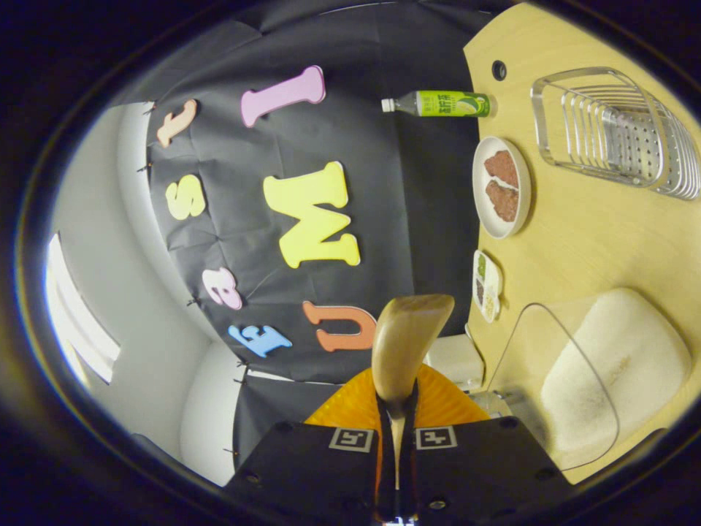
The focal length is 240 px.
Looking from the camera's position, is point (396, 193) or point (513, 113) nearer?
point (513, 113)

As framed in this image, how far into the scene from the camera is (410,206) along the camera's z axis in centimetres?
61.7

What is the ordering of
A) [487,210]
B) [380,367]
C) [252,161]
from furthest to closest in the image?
[252,161]
[487,210]
[380,367]

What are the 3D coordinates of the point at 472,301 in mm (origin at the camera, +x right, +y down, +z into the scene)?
(402, 146, 707)

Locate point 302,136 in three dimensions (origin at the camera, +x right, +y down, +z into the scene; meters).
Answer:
(-0.148, -0.397, 0.565)

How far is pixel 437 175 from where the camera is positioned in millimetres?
558

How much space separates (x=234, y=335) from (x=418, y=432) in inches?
50.23

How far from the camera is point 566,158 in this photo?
17.6cm

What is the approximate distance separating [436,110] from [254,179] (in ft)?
1.888

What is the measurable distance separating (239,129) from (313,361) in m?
1.120

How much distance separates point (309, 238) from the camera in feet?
2.454

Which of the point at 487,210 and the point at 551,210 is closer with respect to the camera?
the point at 551,210

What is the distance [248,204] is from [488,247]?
2.431ft

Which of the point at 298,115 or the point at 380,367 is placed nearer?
the point at 380,367

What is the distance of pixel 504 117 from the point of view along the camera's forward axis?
0.283 m

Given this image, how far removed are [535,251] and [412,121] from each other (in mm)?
465

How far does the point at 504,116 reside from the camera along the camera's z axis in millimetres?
284

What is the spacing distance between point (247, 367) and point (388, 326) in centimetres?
148.5

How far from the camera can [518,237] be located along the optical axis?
1.192ft

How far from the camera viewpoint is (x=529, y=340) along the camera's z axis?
1.095 feet

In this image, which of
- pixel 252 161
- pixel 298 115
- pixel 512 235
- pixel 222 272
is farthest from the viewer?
pixel 222 272

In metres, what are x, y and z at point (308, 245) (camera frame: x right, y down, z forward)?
(-0.137, -0.065, 0.761)

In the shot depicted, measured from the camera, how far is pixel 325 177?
2.071ft
